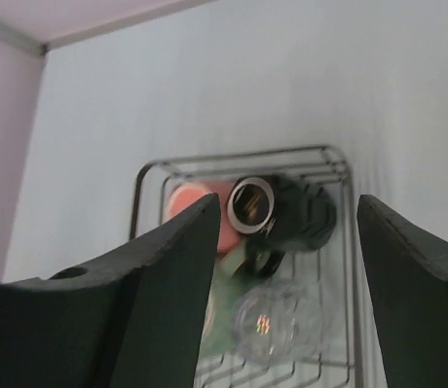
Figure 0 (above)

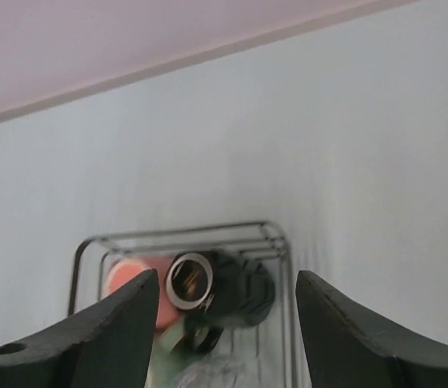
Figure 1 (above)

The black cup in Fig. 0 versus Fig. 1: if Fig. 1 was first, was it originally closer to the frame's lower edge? yes
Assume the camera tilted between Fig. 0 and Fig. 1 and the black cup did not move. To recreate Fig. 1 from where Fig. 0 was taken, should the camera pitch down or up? up
